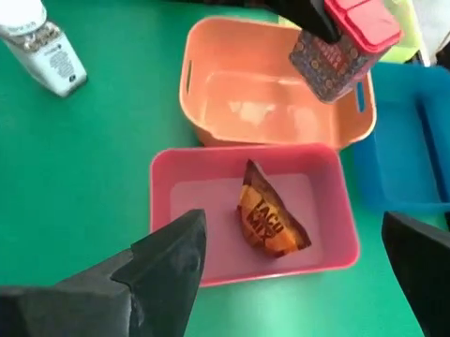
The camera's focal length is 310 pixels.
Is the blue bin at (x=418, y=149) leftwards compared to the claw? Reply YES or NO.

NO

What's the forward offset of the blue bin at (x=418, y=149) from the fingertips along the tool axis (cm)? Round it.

31 centimeters

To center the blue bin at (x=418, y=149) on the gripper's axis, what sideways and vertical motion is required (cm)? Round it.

right: 20 centimeters, then down: 6 centimeters

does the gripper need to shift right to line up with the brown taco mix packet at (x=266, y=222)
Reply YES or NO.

NO

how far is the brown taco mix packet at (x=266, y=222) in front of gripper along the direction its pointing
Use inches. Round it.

6 inches

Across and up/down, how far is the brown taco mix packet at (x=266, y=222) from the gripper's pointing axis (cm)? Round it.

left: 1 centimeter, down: 8 centimeters

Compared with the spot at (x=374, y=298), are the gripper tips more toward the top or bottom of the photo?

top

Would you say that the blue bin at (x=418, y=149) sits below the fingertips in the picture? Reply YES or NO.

NO

